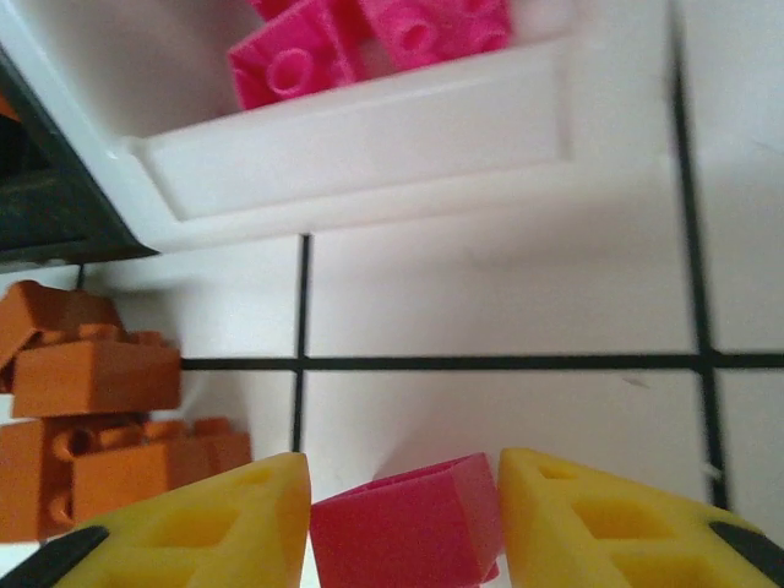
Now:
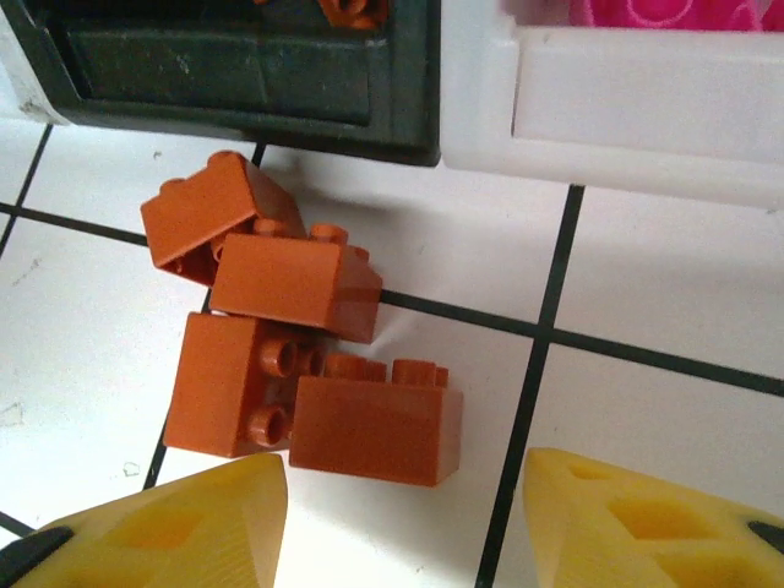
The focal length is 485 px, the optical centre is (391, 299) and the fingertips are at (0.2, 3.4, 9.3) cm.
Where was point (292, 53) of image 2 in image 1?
[20, 197]
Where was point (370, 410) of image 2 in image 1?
[122, 475]
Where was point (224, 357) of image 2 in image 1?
[23, 457]
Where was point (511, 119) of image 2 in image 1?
[169, 210]
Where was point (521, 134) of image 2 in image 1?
[184, 217]
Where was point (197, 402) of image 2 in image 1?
[9, 499]
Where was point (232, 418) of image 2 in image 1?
[33, 508]
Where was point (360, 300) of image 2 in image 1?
[141, 377]
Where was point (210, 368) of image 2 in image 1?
[15, 468]
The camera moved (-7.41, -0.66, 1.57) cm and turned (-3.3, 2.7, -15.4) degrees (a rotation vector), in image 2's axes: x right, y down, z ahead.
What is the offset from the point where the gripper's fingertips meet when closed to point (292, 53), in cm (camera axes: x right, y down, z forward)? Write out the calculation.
Match in image 1: (20, 197)
Lens distortion: small
Corrected for the turn = (20, 197) rotated by (3.3, -2.7, 15.4) degrees = (22, 59)
Parallax in x = 22 - 292 = -270 px
Pixels from centre = 22 - 391 = -369 px
Depth = (focal length * move right - pixels from centre * move ahead) / parallax = (485 * (-7.41) - (-369) * 1.57) / (-270) = (-3593.85 - (-579.33)) / (-270) = -3014.52 / (-270) = 11.2 cm
Right of the camera = (x - centre x) * depth / focal length = (292 - 391) * 11.2 / 485 = -2.3 cm
Down from the camera = (y - centre y) * depth / focal length = (53 - 299) * 11.2 / 485 = -5.7 cm
Offset = (right, down, depth) - fingertips = (-2.3, -5.7, 11.2) - (0.2, 3.4, 9.3) = (-2.5, -9.1, 1.9) cm
Is that point where the fingertips would close? no
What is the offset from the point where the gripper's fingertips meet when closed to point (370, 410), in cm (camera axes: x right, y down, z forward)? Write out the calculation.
Match in image 1: (122, 475)
Lens distortion: small
Corrected for the turn = (122, 475) rotated by (3.3, -2.7, 15.4) degrees = (61, 368)
Parallax in x = 61 - 370 = -309 px
Pixels from centre = 61 - 391 = -330 px
Depth = (focal length * move right - pixels from centre * move ahead) / parallax = (485 * (-7.41) - (-330) * 1.57) / (-309) = (-3593.85 - (-518.1)) / (-309) = -3075.75 / (-309) = 10.0 cm
Right of the camera = (x - centre x) * depth / focal length = (370 - 391) * 10.0 / 485 = -0.4 cm
Down from the camera = (y - centre y) * depth / focal length = (410 - 299) * 10.0 / 485 = 2.3 cm
Offset = (right, down, depth) - fingertips = (-0.4, 2.3, 10.0) - (0.2, 3.4, 9.3) = (-0.6, -1.1, 0.7) cm
Is that point where the fingertips would close? maybe
